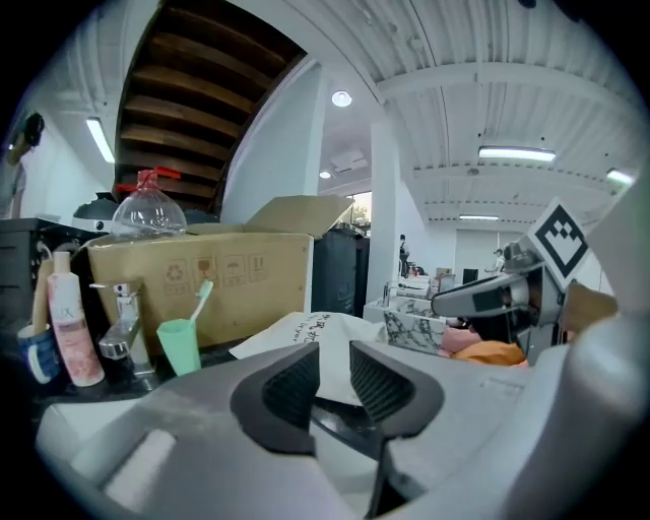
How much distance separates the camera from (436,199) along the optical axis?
3282 millimetres

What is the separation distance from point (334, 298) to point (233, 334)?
0.761 metres

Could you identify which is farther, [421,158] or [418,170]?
[418,170]

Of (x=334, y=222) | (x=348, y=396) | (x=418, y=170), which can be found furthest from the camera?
(x=418, y=170)

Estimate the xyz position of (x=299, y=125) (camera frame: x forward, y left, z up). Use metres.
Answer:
(0.788, 0.194, 0.912)

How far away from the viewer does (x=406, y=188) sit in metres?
2.811

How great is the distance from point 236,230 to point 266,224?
0.243 meters

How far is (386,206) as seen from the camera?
1273 millimetres

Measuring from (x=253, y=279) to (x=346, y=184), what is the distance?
18.005ft

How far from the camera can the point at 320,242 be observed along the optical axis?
1.004 m

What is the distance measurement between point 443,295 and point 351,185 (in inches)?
218.57

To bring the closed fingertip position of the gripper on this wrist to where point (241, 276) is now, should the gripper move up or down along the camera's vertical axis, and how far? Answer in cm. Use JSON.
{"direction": "up", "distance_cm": 2.5}

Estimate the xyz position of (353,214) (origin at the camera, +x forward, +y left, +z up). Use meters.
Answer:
(5.591, -0.953, 1.884)

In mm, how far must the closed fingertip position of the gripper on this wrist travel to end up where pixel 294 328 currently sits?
237

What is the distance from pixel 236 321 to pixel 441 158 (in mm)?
3153

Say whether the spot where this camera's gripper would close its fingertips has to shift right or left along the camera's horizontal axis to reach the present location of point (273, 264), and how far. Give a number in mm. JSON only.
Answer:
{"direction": "left", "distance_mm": 150}

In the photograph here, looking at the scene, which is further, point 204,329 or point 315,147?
point 315,147

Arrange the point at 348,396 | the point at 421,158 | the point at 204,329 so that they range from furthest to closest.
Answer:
the point at 421,158, the point at 204,329, the point at 348,396

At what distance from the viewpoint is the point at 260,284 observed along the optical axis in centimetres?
36.5

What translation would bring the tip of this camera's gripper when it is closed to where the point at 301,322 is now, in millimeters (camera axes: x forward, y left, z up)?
(221, 71, -78)

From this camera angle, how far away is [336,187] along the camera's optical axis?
523.7 cm

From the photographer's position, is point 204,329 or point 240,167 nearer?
point 204,329

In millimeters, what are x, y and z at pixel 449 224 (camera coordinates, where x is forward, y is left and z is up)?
(3931, -3717, 1222)

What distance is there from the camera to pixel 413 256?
462.4 cm

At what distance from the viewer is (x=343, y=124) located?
89.54 inches

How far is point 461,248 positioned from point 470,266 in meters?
0.599

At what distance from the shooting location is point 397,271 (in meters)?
1.361
